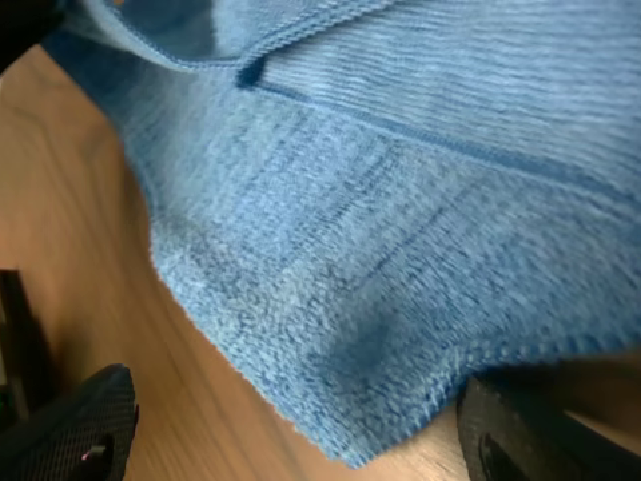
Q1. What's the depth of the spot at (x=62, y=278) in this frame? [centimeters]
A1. Roughly 31 cm.

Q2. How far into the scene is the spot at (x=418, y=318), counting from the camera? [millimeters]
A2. Roughly 101 mm.

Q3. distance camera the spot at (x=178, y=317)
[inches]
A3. Roughly 7 in.

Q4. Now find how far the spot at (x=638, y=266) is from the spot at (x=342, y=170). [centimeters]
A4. Roughly 7 cm.

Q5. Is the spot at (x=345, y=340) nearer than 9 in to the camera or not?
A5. Yes.

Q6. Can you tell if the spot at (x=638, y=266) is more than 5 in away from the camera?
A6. No.

